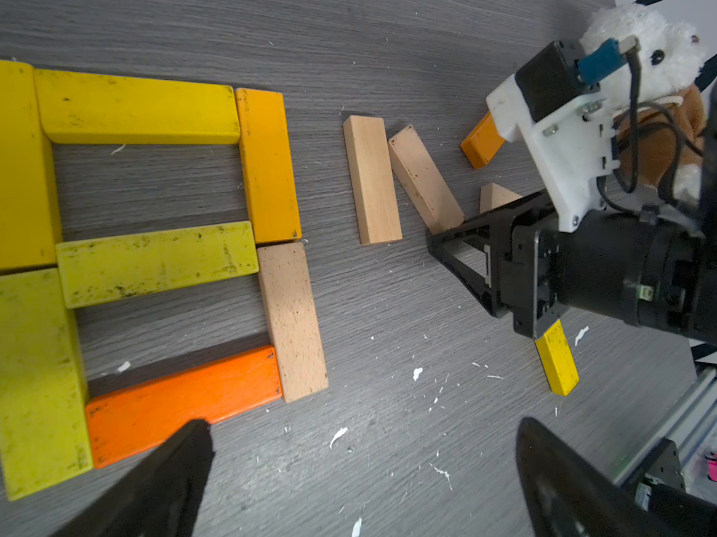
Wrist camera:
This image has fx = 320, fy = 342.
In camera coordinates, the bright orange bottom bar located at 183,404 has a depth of 0.16m.
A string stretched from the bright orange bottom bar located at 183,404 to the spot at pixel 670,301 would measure 0.25m.
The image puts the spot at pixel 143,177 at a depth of 0.18m.
